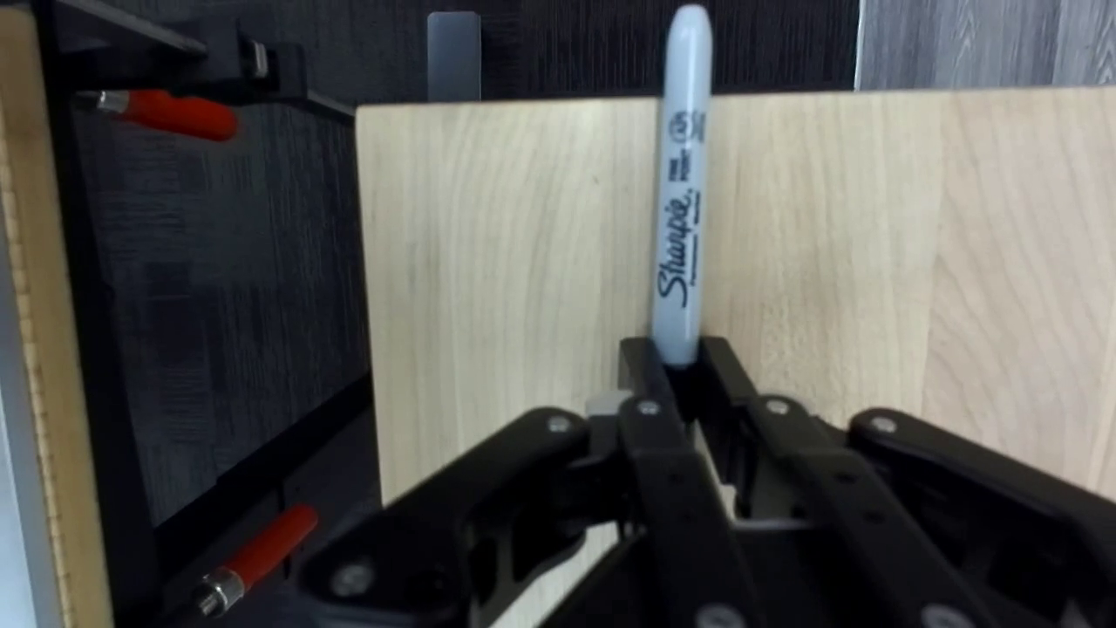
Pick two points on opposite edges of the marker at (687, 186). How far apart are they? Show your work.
Real size ≈ 1.1 cm
Endpoints: (659, 185), (704, 187)
Size in pixels = sqrt((704 - 659)^2 + (187 - 185)^2) = 45 px
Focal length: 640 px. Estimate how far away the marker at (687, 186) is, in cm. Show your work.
Distance = focal length * real size / size in pixels = 640 * 1.1 / 45 = 15.6 cm
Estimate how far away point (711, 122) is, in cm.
16.5
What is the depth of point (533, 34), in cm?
101.7
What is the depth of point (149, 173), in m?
1.09
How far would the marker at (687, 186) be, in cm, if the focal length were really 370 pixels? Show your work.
Distance = focal length * real size / size in pixels = 370 * 1.1 / 45 = 9.0 cm
